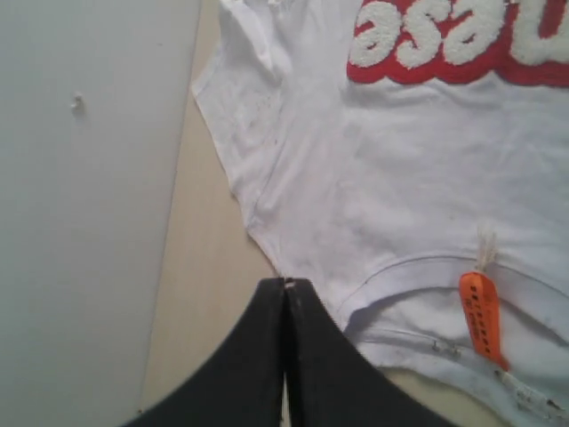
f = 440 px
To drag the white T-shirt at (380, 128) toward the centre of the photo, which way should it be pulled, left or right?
left

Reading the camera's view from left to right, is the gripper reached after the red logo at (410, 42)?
no

